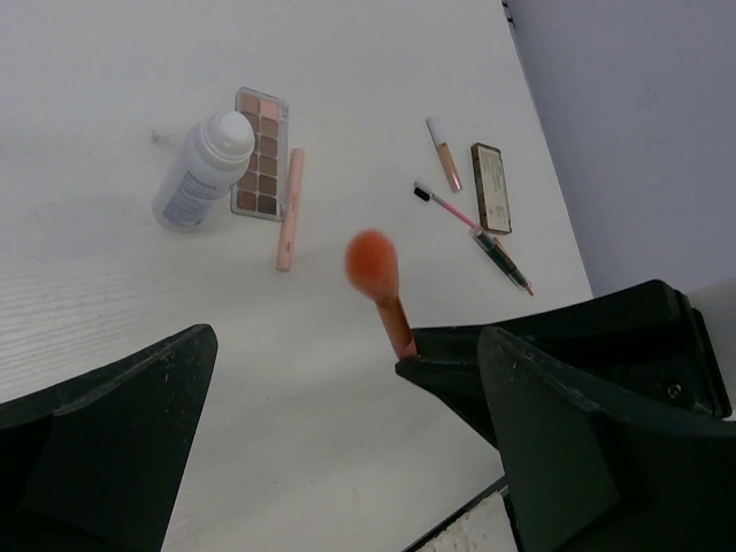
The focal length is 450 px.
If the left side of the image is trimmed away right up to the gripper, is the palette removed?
yes
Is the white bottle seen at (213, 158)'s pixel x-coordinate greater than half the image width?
no
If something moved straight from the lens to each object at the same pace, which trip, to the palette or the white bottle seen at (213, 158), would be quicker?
the white bottle
